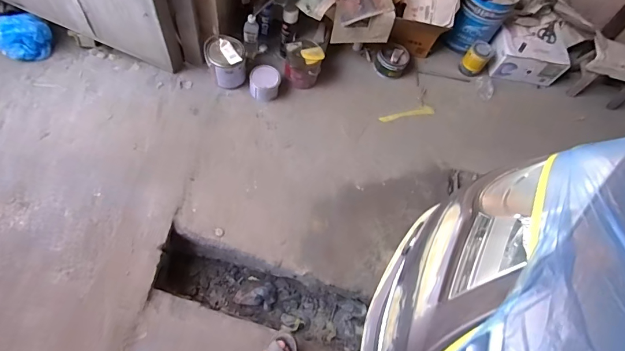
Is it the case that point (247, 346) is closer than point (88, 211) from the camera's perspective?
Yes

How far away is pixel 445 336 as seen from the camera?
2.320 feet

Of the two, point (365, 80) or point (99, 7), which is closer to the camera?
point (99, 7)

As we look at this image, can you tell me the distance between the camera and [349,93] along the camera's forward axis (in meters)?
1.822

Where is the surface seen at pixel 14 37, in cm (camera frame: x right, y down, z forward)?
(-145.0, -67.2, 180.2)

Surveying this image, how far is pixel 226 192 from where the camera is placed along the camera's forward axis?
60.55 inches

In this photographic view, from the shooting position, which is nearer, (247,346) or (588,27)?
(247,346)

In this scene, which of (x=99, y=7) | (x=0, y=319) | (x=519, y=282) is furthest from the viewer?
(x=99, y=7)

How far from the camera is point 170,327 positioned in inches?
50.31

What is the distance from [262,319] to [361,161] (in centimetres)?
78.3

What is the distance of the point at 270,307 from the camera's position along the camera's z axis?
5.028 ft

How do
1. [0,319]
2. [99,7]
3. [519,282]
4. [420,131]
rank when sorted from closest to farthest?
[519,282] → [0,319] → [99,7] → [420,131]

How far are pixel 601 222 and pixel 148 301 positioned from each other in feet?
4.297

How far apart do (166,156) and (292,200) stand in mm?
570

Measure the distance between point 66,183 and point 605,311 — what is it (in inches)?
67.10

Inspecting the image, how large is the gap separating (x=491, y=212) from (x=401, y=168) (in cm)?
88.0

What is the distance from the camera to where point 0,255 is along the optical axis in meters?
1.374

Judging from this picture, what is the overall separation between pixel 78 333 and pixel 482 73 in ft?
7.116

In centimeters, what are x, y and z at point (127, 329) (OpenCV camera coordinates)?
(-61.9, 51.8, 124.3)

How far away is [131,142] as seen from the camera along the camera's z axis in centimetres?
159.7

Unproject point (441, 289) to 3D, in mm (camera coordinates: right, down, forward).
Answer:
(267, 236, 768)

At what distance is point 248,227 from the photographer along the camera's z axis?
1.492 meters

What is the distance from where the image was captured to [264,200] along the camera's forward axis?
1.541m
